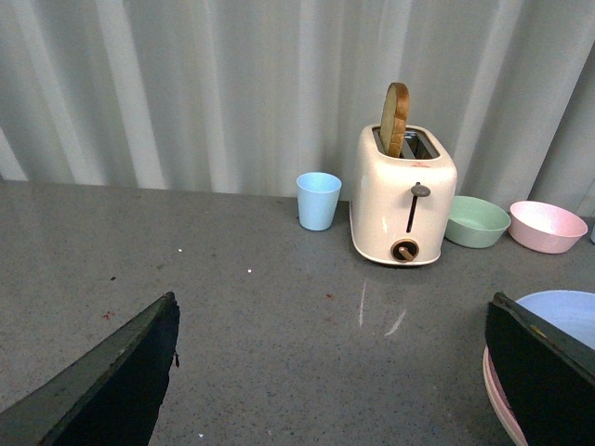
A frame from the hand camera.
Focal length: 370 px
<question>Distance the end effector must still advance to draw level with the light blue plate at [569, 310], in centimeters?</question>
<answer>I'd say 24 centimeters.</answer>
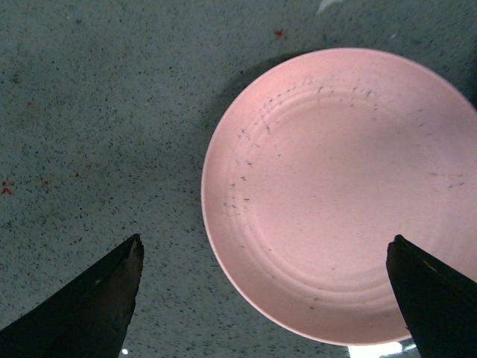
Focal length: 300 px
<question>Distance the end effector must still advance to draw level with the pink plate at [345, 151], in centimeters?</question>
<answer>I'd say 16 centimeters.</answer>
